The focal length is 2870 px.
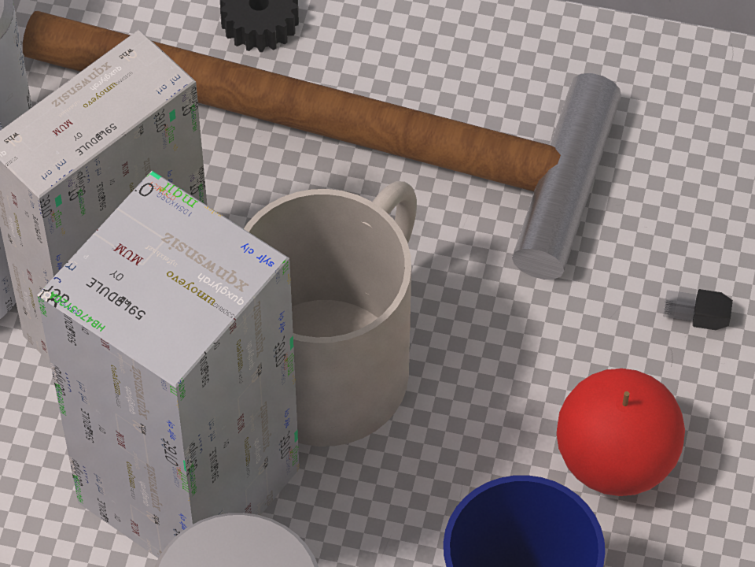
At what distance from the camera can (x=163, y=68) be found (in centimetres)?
128.7

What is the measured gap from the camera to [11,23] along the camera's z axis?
4.445ft

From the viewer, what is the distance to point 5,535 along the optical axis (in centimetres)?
136.1

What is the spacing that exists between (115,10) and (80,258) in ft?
1.10

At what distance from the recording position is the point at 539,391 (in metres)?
1.40

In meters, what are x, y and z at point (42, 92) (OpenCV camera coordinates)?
(-0.174, -0.099, 1.490)

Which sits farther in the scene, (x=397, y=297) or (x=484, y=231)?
(x=484, y=231)

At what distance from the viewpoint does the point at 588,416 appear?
1.34 m

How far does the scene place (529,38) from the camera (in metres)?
1.51

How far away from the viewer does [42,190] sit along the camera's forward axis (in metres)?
1.25

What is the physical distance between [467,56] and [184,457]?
357mm

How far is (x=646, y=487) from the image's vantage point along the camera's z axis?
134.7 centimetres

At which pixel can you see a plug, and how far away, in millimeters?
(699, 308), 1410 millimeters

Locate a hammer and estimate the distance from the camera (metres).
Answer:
(395, 129), 1.451 metres

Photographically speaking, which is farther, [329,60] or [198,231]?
[329,60]

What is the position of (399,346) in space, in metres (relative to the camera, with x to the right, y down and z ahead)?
(0.011, 0.029, 1.345)

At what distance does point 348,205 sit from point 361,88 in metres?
0.16

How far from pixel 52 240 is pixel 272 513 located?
0.18 metres

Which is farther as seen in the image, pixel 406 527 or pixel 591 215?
pixel 591 215
